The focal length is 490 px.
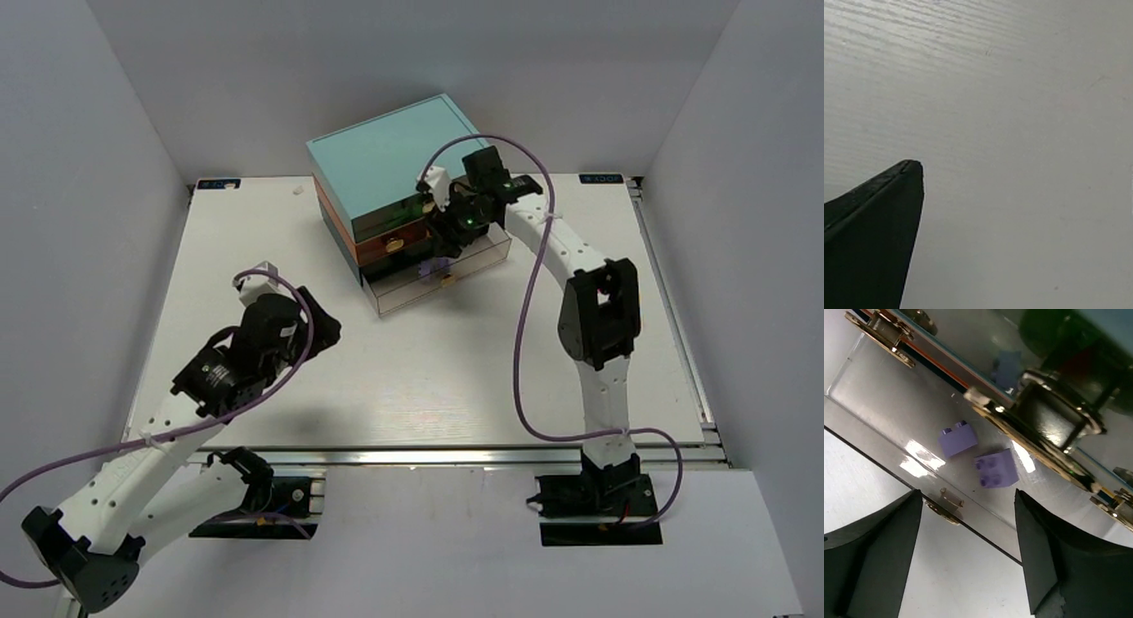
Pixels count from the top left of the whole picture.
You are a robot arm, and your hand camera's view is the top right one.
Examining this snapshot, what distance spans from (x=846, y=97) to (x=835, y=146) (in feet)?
0.103

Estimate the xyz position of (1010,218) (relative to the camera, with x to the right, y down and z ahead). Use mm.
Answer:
(24, 47, 366)

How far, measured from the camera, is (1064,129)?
37.3 centimetres

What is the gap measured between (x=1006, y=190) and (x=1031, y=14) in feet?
0.433

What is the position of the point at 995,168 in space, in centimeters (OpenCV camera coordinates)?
(1.3, 1.0, 35.7)

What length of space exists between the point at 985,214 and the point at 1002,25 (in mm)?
137

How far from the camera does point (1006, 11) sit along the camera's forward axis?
1.131 ft

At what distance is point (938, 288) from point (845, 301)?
26.0 cm

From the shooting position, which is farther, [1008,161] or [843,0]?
[1008,161]

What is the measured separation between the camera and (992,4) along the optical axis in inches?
13.40

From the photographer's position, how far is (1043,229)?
1.238ft

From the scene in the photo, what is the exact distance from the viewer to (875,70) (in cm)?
31.8

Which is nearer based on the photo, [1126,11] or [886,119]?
[886,119]

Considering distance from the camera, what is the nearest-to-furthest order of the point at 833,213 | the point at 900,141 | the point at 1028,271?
the point at 833,213, the point at 900,141, the point at 1028,271

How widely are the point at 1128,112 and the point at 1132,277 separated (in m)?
0.143

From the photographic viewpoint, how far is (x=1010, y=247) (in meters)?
0.369

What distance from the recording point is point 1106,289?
406mm

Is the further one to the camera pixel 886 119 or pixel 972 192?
pixel 972 192

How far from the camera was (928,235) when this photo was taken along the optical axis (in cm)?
34.5

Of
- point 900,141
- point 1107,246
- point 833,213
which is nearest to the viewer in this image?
point 833,213

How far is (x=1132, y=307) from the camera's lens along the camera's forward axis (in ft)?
1.374

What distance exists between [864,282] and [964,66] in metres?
0.247

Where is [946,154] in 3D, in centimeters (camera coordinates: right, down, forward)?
(-2.1, -0.1, 34.2)
